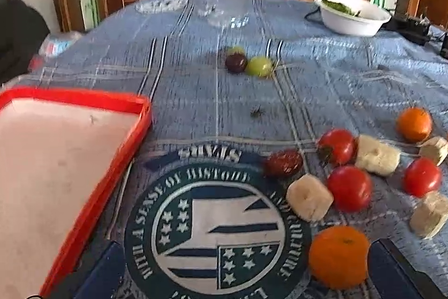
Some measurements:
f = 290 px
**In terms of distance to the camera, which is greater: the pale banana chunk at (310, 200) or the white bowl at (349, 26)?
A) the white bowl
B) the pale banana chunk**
A) the white bowl

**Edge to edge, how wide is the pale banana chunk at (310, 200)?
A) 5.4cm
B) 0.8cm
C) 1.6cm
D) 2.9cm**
D) 2.9cm

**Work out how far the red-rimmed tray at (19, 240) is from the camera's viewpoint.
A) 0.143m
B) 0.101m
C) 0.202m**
A) 0.143m

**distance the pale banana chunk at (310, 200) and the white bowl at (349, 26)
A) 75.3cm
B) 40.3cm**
B) 40.3cm

